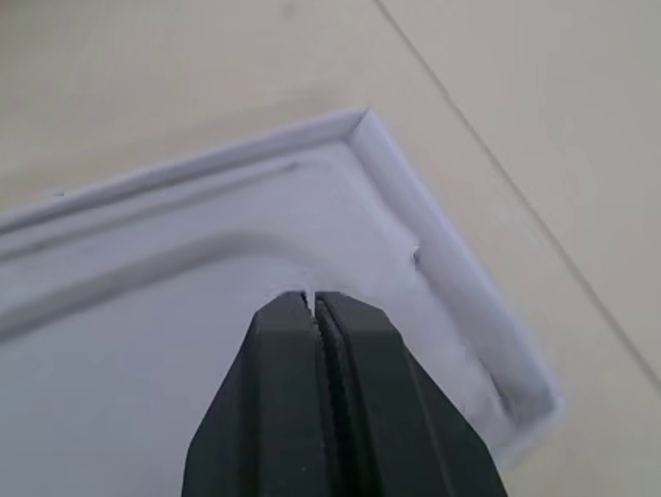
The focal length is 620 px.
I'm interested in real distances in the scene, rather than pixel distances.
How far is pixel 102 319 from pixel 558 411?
0.370 feet

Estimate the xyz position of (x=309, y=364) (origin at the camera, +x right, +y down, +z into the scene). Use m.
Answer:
(-0.003, 0.013, 0.072)

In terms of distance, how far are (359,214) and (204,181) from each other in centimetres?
4.1

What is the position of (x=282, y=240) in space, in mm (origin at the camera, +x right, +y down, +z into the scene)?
(-12, -2, 151)

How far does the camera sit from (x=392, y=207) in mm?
170

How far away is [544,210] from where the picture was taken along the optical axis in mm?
224

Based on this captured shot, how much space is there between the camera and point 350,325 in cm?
7.8

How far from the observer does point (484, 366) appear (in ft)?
0.529

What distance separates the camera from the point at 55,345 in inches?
4.71

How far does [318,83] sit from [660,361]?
14.4cm

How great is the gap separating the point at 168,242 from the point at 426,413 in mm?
90

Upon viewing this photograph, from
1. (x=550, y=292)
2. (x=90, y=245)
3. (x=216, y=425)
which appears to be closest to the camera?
(x=216, y=425)

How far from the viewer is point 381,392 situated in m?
0.067

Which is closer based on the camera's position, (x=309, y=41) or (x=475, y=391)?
(x=475, y=391)

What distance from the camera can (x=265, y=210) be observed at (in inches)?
5.98

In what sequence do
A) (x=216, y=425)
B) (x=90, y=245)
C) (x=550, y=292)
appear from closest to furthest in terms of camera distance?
(x=216, y=425), (x=90, y=245), (x=550, y=292)

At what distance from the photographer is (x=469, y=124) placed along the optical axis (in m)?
0.229

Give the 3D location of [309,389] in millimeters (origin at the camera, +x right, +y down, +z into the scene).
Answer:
(-2, 16, 68)

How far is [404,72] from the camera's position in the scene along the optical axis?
22.8cm

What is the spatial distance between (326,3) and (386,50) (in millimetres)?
28

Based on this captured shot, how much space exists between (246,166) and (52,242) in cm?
5.2

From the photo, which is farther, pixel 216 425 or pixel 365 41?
pixel 365 41

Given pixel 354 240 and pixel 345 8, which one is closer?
pixel 354 240
